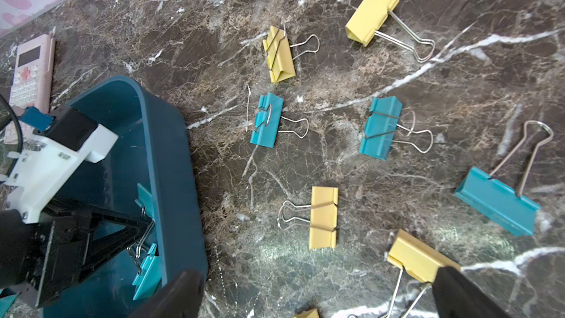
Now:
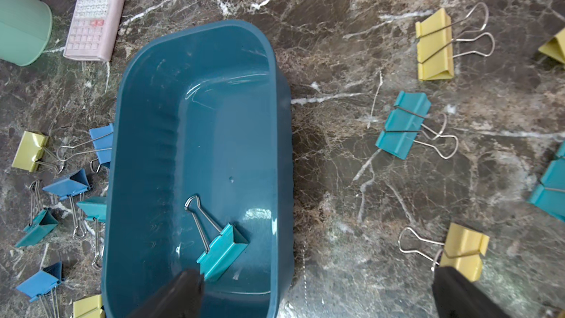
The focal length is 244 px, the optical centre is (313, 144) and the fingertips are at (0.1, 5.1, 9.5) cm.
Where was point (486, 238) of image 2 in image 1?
[336, 190]
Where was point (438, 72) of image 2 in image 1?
[279, 74]
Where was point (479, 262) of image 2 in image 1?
[336, 210]
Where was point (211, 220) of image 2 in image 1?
[140, 244]
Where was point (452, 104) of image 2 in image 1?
[300, 94]
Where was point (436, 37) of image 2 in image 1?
[273, 48]
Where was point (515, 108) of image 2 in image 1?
[341, 85]
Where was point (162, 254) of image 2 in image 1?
[103, 286]
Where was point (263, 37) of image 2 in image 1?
[136, 84]
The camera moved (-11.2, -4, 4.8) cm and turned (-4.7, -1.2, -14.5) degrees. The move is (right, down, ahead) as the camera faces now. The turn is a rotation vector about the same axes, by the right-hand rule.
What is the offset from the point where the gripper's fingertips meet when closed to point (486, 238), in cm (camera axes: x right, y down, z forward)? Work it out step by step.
In image 1: (336, 190)
Lens distortion: small
Without the rotation = (336, 190) rotated by (4.7, 1.2, 14.5) degrees = (331, 175)
Disparity in x = 331 - 486 = -155 px
Pixels from centre = 331 - 313 = 18 px
Depth = (focal length * move right - pixels from centre * move ahead) / disparity = (244 * (-11.2) - 18 * 4.8) / (-155) = (-2732.8 - 86.4) / (-155) = -2819.2 / (-155) = 18.2 cm
Right of the camera ~ 12.9 cm
Down from the camera ~ 6.6 cm
Offset = (right, down, depth) - fingertips = (12.9, 6.6, 18.2) - (0.1, 5.1, 9.5) = (12.8, 1.5, 8.7) cm
Is that point where the fingertips would close? no
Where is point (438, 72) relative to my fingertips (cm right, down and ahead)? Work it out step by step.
In image 1: (279, 74)
Lens distortion: small
Without the rotation = (279, 74) rotated by (4.7, 1.2, 14.5) degrees = (305, 46)
Disparity in x = 305 - 438 = -133 px
Pixels from centre = 305 - 313 = -8 px
Depth = (focal length * move right - pixels from centre * move ahead) / disparity = (244 * (-11.2) - (-8) * 4.8) / (-133) = (-2732.8 - (-38.4)) / (-133) = -2694.4 / (-133) = 20.3 cm
Right of the camera ~ 10.5 cm
Down from the camera ~ -5.6 cm
Offset = (right, down, depth) - fingertips = (10.5, -5.6, 20.3) - (0.1, 5.1, 9.5) = (10.4, -10.7, 10.8) cm
Is that point where the fingertips would close? no
